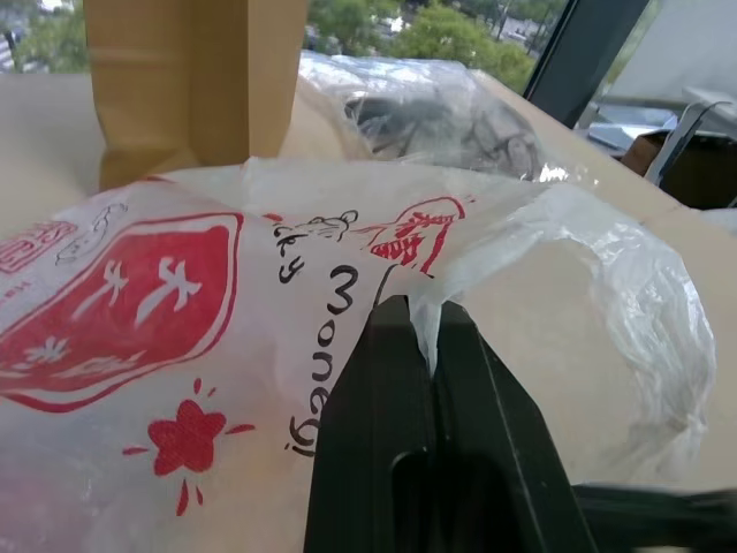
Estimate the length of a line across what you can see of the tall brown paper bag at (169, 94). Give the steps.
Actual size ≈ 12.4 cm
Edge pixels: (95, 94), (293, 94)
Size in the image = 293 - 95 = 198 px
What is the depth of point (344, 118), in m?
0.454
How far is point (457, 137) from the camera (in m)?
0.434
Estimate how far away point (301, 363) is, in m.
0.110
